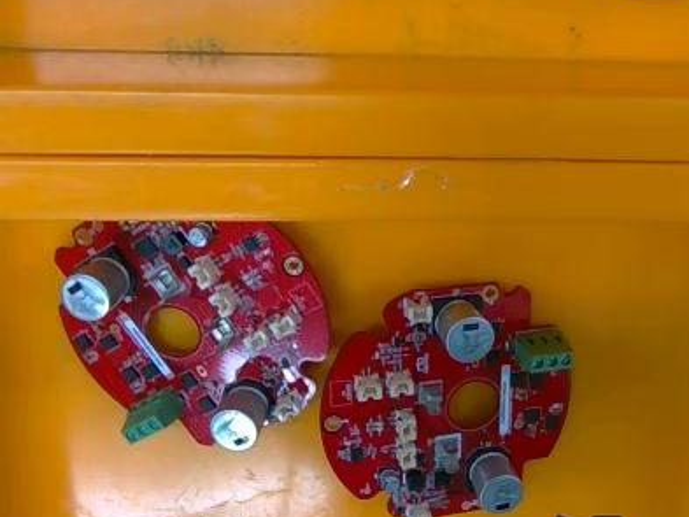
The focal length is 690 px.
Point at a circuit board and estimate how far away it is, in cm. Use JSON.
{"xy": [249, 300], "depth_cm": 22.6}
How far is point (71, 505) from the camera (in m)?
0.26
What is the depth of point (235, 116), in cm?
15.7
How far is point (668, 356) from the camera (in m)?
0.25
